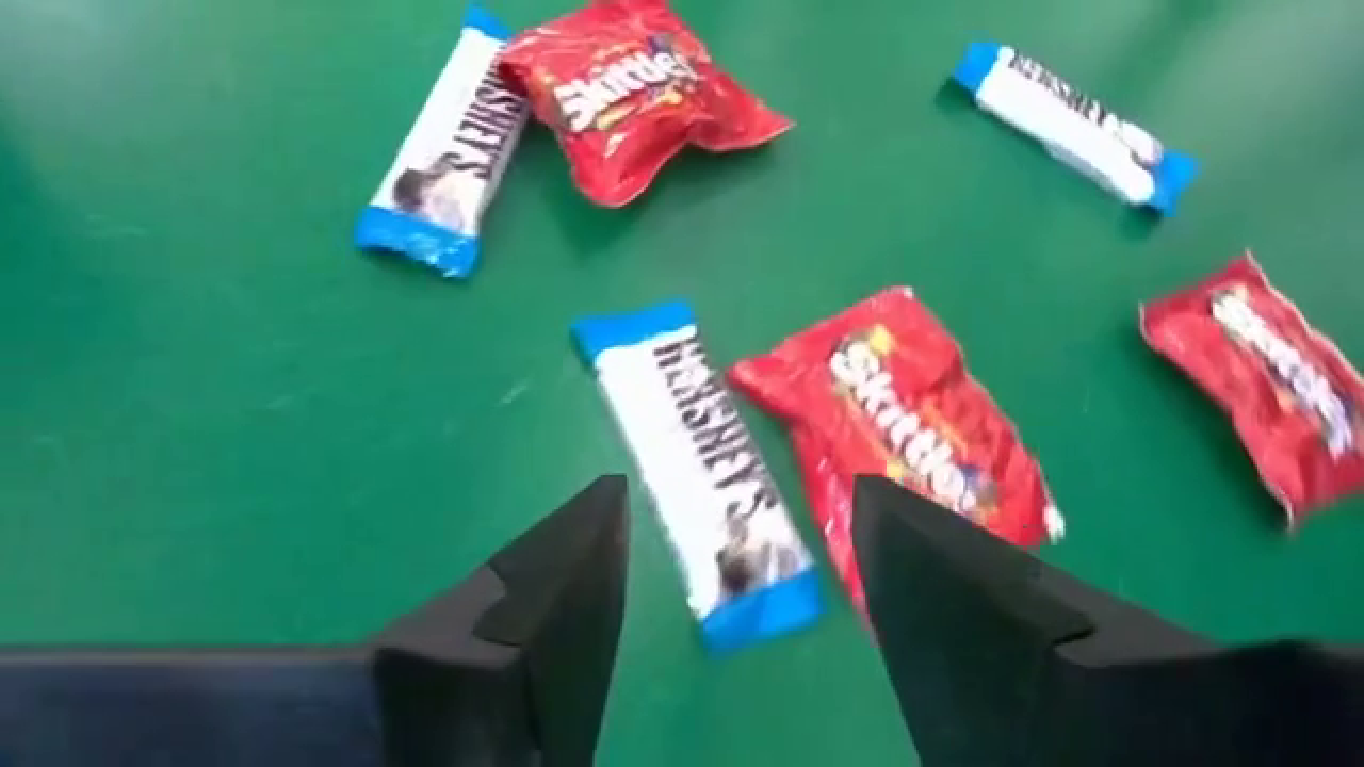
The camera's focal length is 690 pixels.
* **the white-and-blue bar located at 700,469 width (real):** 3.3 centimeters
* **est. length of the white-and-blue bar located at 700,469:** 9.3 centimeters
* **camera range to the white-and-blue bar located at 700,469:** 18.1 centimeters
